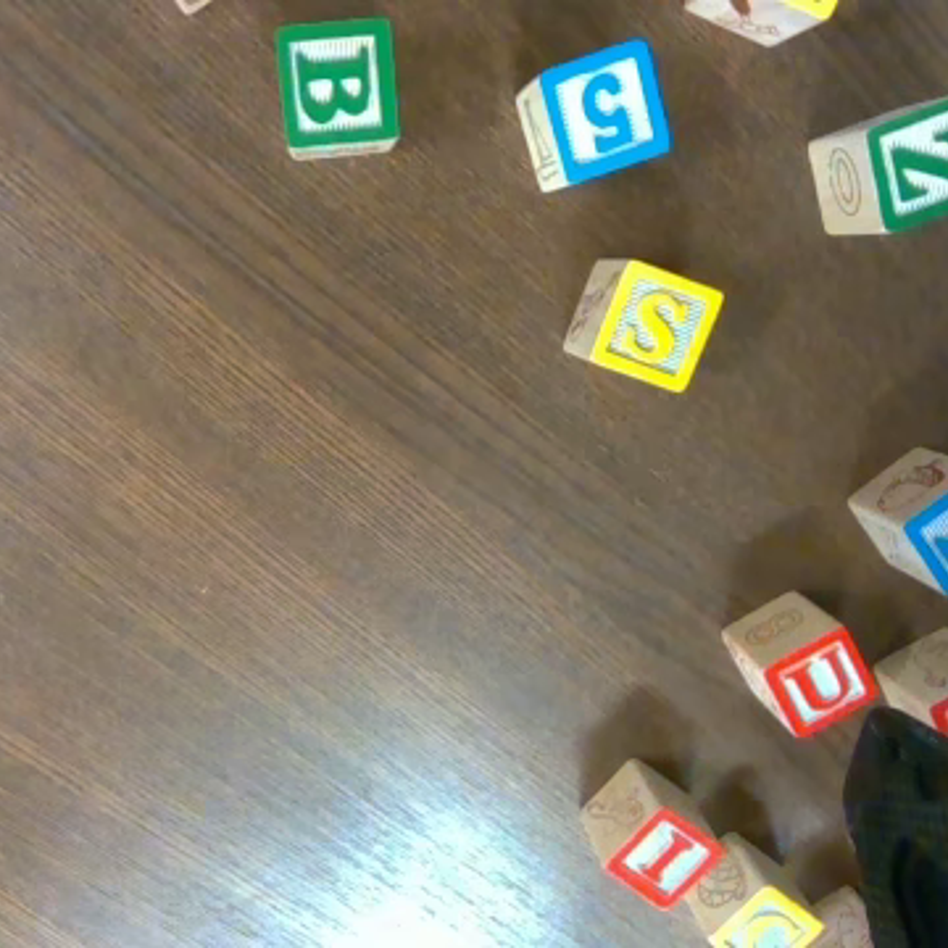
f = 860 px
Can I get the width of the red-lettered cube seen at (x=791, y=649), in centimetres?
3.4 cm

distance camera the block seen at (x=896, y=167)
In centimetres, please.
23.3 cm

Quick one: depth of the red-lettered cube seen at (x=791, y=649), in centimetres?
27.1 cm

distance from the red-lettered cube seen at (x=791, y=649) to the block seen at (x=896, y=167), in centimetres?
14.5 cm

